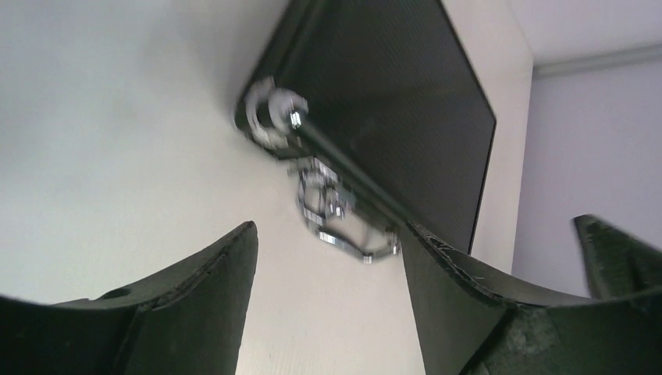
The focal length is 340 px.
> What is the distance between the camera and the surface at column 195, row 158? Use a full sentence.
The scene depth at the surface at column 195, row 158 is 21.3 centimetres.
> What is the distance between the camera and the surface at column 329, row 231? Use a full sentence.
The scene depth at the surface at column 329, row 231 is 30.6 centimetres.
> What is the distance between the camera and the surface at column 170, row 197? Use a full sentence.
The scene depth at the surface at column 170, row 197 is 20.3 centimetres.
> What is the distance between the camera and the surface at column 584, row 227? Use a full sentence.
The scene depth at the surface at column 584, row 227 is 25.0 centimetres.
> What is the distance between the camera and the surface at column 122, row 261? Use a full sentence.
The scene depth at the surface at column 122, row 261 is 18.6 centimetres.
> What is the distance between the camera and the surface at column 192, row 27? Use a full sentence.
The scene depth at the surface at column 192, row 27 is 20.8 centimetres.
> I'd like the distance from the camera to the surface at column 446, row 356. Use a full sentence.
The surface at column 446, row 356 is at a depth of 9.2 centimetres.
> how far is the surface at column 170, row 197 from the surface at column 122, row 261 in real life
Use a full sentence.
The surface at column 170, row 197 lies at a distance from the surface at column 122, row 261 of about 4.3 centimetres.
